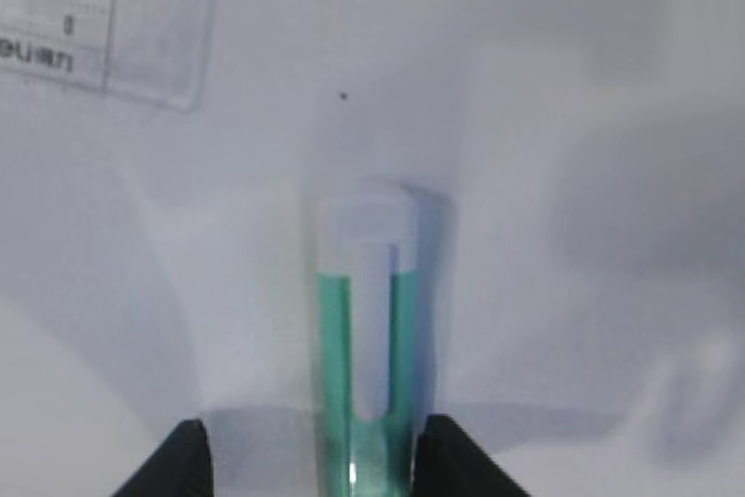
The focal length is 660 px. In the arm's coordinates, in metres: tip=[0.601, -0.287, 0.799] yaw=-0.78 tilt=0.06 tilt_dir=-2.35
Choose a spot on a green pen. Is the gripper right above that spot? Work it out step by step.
Green pen: at (367, 407)
Where the gripper would land: (309, 426)
Offset right in the picture ≈ 0.009 m
Offset up in the picture ≈ 0.012 m
Picture right, in the arm's axes = (cos(yaw), sin(yaw)) = (cos(-0.78), sin(-0.78)) = (0.711, -0.703)
Picture up, in the arm's axes = (-sin(yaw), cos(yaw)) = (0.703, 0.711)
Move = offset right × picture right + offset up × picture up = 0.009 × (0.711, -0.703) + 0.012 × (0.703, 0.711) = (0.015, 0.002) m
Target = tip + move = (0.601, -0.287) + (0.015, 0.002) = (0.616, -0.285) m
Distance to move = √(0.015² + 0.002²) = 0.015 m
Lined up (within 0.02 m)? 0.015 < 0.02, so yes
